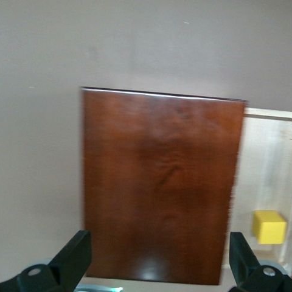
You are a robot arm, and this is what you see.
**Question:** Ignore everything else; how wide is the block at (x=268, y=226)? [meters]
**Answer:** 0.070 m

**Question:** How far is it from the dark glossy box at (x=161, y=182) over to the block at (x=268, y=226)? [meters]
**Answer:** 0.240 m

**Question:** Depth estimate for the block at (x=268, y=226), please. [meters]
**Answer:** 0.464 m

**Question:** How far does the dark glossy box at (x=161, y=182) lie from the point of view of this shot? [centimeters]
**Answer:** 39.2 cm

